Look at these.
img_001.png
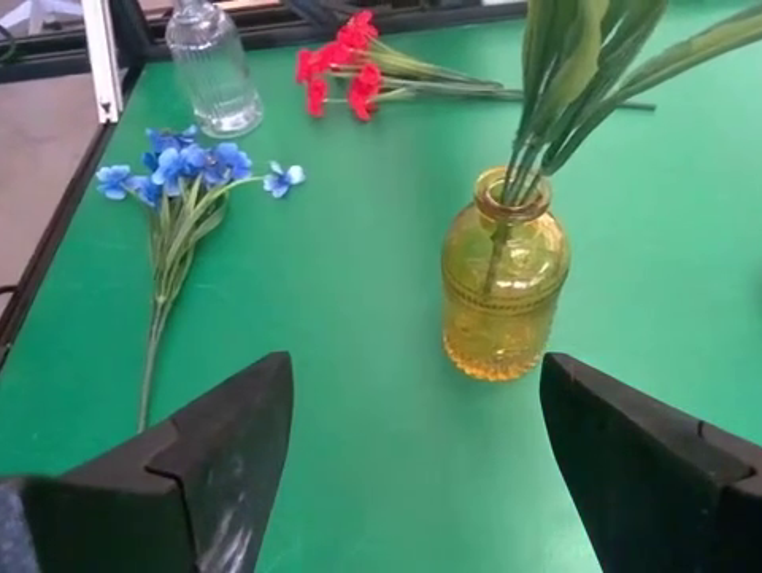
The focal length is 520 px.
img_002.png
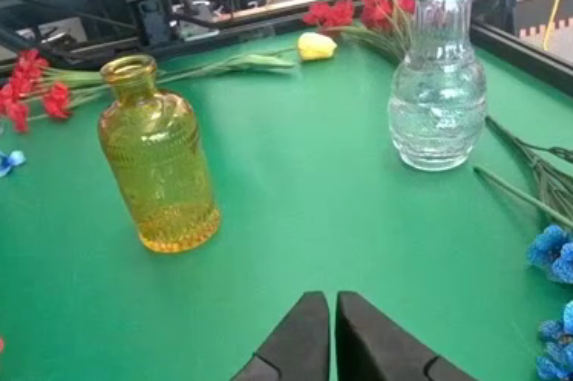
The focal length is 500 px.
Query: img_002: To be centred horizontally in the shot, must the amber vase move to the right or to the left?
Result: Right.
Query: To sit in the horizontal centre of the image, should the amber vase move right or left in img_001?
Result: Left.
